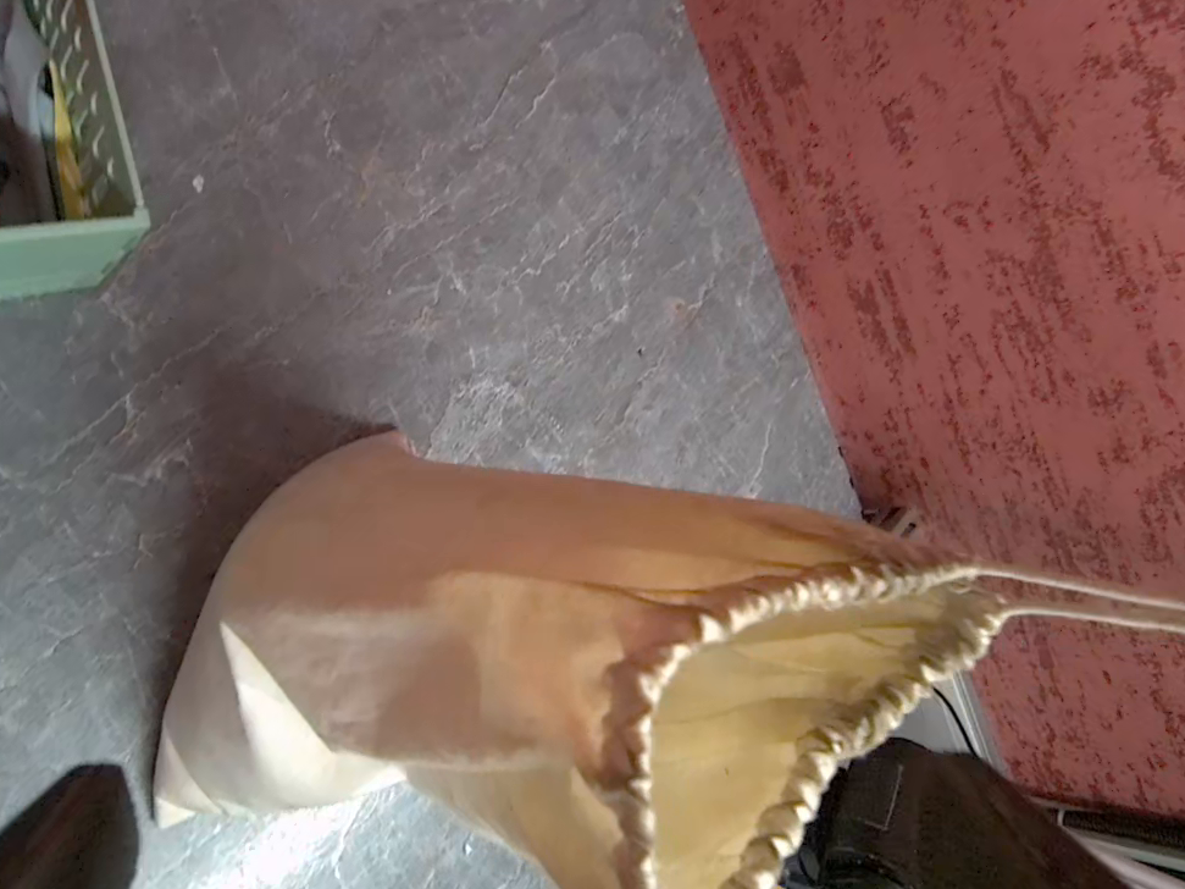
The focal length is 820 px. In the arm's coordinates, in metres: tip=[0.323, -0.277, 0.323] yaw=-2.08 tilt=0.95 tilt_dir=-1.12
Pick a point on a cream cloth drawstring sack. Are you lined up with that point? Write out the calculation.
Cream cloth drawstring sack: at (619, 664)
Spot straight below the gripper: (42, 640)
Error right in the picture ≈ 0.040 m
Error up in the picture ≈ 0.010 m (measured in the arm's xy plane; from this camera angle, the point appears below the landing spot)
Picture right, in the arm's axes = (cos(yaw), sin(yaw)) = (cos(-2.08), sin(-2.08)) = (-0.487, -0.873)
Picture up, in the arm's axes = (-sin(yaw), cos(yaw)) = (0.873, -0.487)
Move = error right × picture right + error up × picture up = 0.040 × (-0.487, -0.873) + 0.010 × (0.873, -0.487) = (-0.011, -0.040) m
Target = tip + move = (0.323, -0.277) + (-0.011, -0.040) = (0.312, -0.317) m
Length of the move = √((-0.011)² + (-0.040)²) = 0.041 m
Lined up (within 0.02 m)? 0.041 ≥ 0.02, so no
